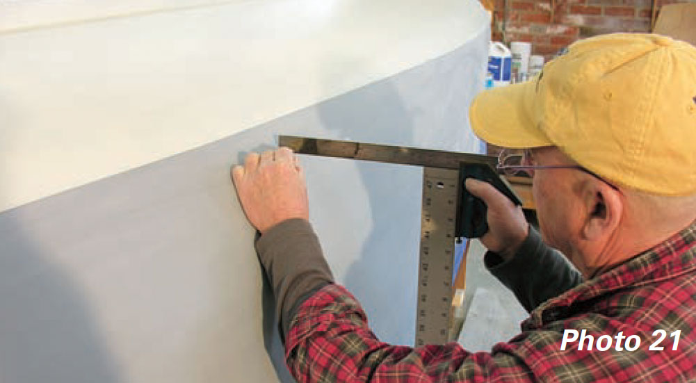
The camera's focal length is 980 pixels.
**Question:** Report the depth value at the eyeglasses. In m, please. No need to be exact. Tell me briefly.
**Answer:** Depth: 1.14 m.

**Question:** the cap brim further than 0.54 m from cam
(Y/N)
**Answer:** Y

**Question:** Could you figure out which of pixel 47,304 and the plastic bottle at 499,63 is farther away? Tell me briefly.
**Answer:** The more distant is the plastic bottle at 499,63.

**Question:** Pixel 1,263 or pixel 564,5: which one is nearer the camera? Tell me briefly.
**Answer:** That's pixel 1,263.

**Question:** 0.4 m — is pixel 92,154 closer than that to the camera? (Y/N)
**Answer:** N

